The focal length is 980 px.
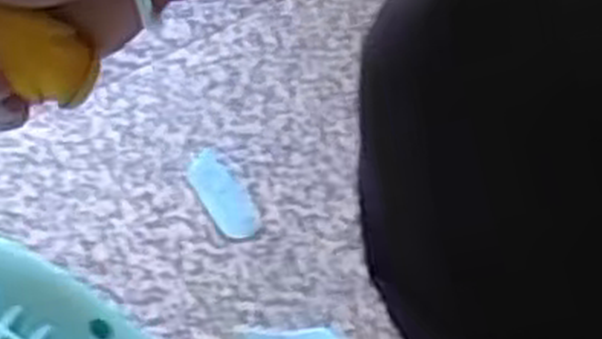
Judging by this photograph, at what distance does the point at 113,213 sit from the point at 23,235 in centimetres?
6.9

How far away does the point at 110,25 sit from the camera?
334 mm

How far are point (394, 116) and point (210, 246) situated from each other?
322 mm

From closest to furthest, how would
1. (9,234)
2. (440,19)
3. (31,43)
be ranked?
(31,43)
(440,19)
(9,234)

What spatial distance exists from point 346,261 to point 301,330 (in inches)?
2.57

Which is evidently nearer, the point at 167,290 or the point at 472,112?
the point at 472,112

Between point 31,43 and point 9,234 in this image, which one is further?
point 9,234

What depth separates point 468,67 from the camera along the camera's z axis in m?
0.430

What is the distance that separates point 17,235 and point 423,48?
1.282 ft

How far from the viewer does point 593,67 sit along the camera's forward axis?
0.430 meters

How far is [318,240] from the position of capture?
74.7 cm

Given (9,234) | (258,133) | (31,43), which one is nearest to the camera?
(31,43)

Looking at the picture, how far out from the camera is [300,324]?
2.329ft

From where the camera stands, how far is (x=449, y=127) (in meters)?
0.436

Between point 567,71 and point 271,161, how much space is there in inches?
14.62

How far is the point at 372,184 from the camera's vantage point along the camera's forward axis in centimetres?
43.7

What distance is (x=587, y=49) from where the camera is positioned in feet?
1.404

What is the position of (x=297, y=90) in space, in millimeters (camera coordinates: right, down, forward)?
(-3, -65, 813)

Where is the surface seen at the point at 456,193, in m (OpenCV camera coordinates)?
(0.067, 0.010, 0.439)

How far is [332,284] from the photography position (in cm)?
72.9

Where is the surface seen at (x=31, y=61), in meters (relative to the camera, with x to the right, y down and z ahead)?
(-0.091, -0.036, 0.322)

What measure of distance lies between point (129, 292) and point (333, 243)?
159 mm

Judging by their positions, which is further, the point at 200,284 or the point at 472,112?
the point at 200,284
